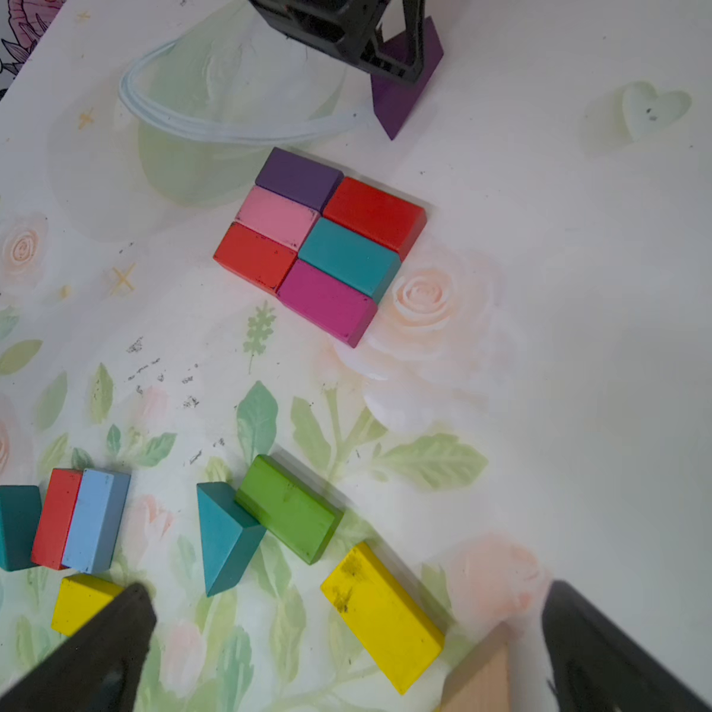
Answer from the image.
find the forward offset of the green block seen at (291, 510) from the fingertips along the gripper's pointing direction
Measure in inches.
4.2 in
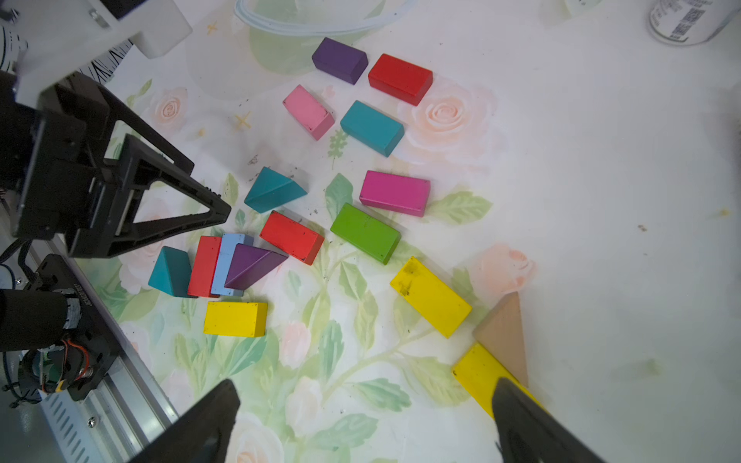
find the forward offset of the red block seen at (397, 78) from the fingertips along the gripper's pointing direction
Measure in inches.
9.4 in
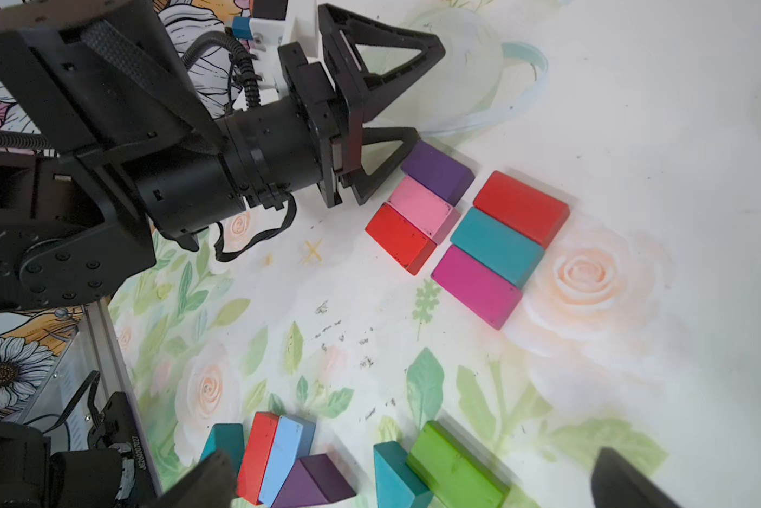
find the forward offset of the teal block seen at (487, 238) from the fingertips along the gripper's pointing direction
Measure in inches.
6.8 in
